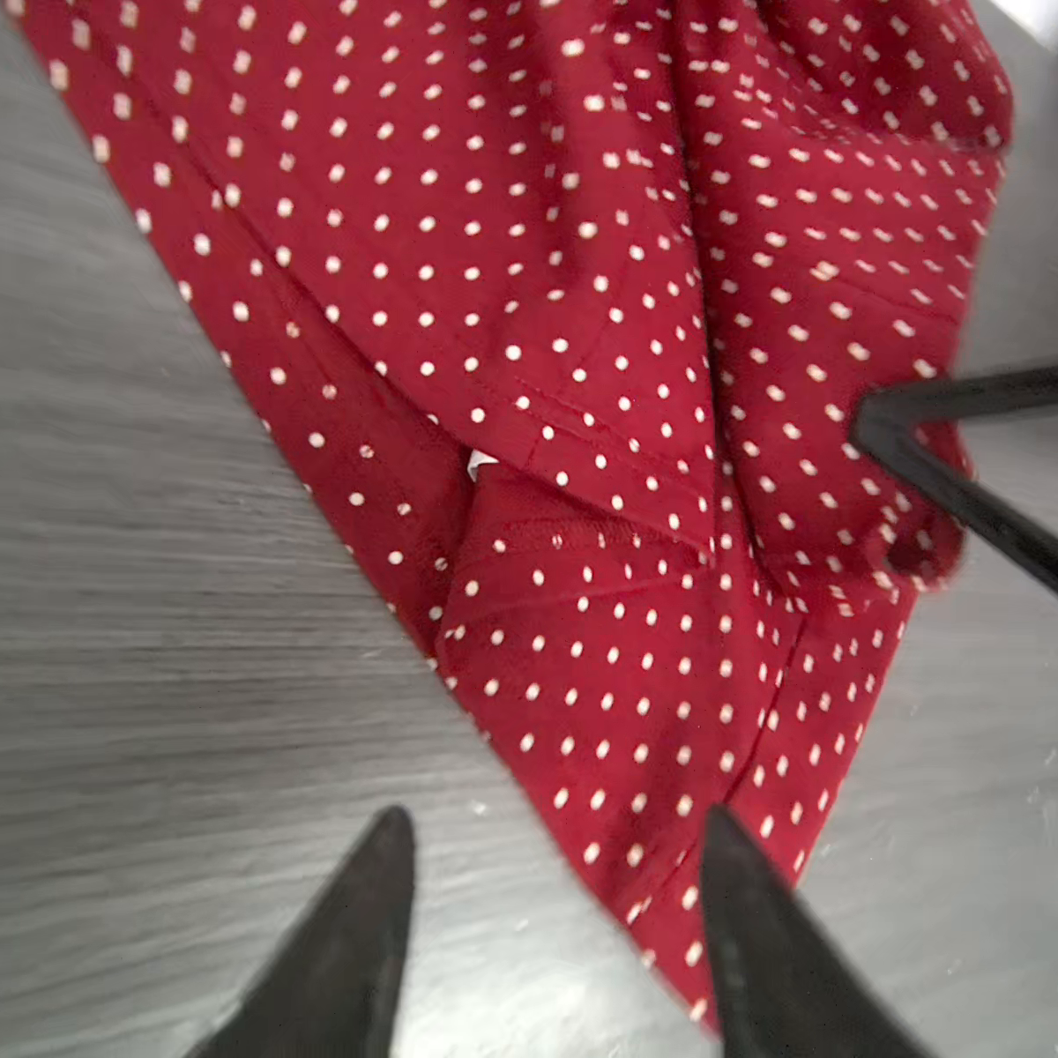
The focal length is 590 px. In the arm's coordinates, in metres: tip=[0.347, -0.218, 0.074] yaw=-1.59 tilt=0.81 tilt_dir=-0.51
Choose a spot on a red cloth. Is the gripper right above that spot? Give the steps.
Red cloth: pixel (577, 240)
Going straight down, the gripper lands at: (434, 779)
Error right in the image ≈ 0.028 m
Error up in the image ≈ 0.135 m
Image right, in the arm's axes = (cos(yaw), sin(yaw)) = (cos(-1.59), sin(-1.59)) = (-0.019, -1.000)
Image up, in the arm's axes = (-sin(yaw), cos(yaw)) = (1.000, -0.019)
Move = error right · image right + error up · image up = 0.028 · (-0.019, -1.000) + 0.135 · (1.000, -0.019) = (0.134, -0.031) m
Goal = tip + move = (0.347, -0.218) + (0.134, -0.031) = (0.481, -0.249) m
Distance to move = √(0.134² + (-0.031)²) = 0.138 m
Lined up (within 0.02 m)? 0.138 ≥ 0.02, so no
